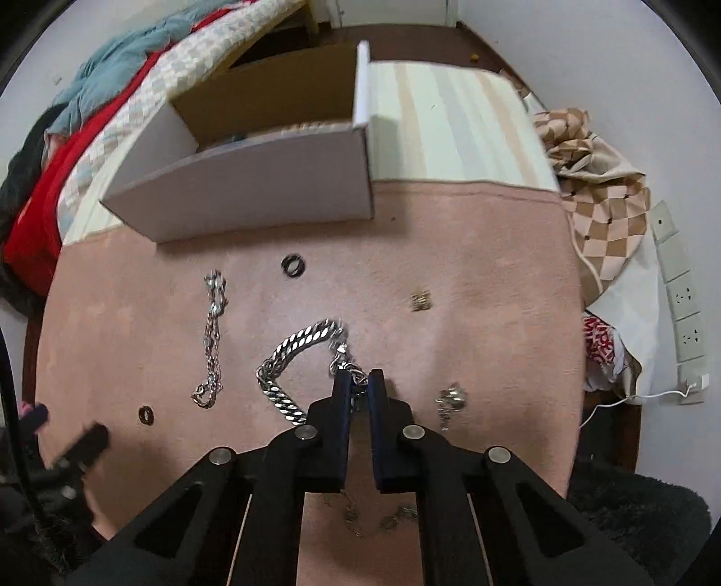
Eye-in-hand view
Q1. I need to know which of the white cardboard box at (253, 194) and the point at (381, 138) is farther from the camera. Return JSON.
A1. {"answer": "point at (381, 138)"}

